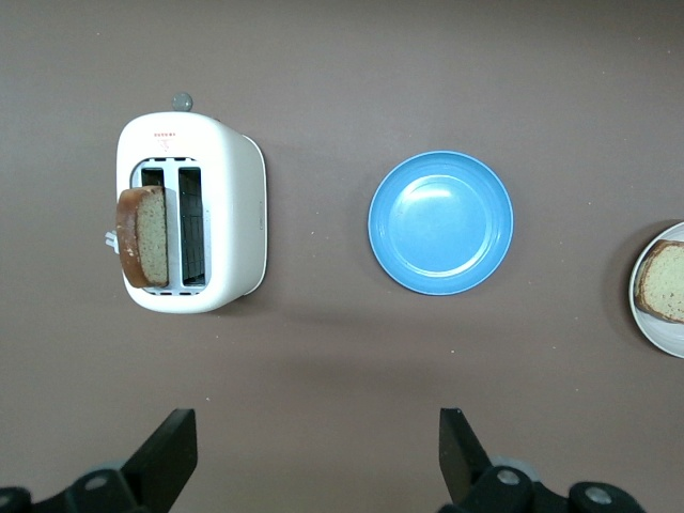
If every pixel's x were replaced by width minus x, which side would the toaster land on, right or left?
right

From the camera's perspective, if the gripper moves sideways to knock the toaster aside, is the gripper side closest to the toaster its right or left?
left

